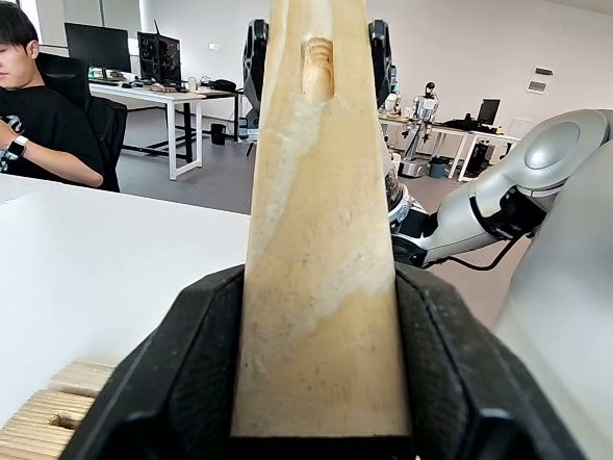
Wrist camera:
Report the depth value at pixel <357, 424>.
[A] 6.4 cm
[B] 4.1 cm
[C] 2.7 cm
[A] 6.4 cm
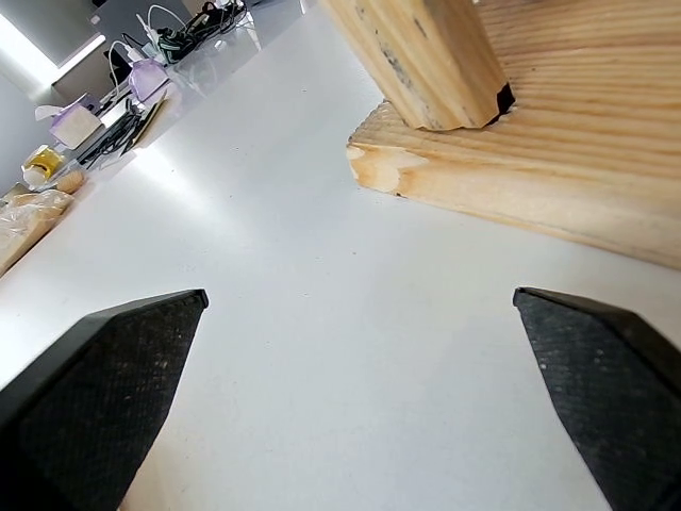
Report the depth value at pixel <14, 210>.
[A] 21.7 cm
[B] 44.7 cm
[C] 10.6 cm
[B] 44.7 cm
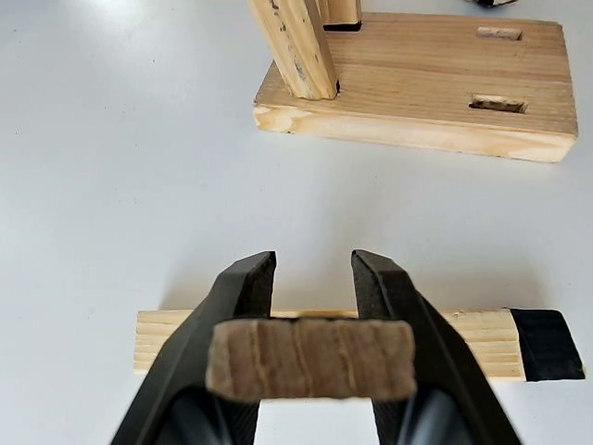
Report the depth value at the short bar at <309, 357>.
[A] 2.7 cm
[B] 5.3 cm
[B] 5.3 cm
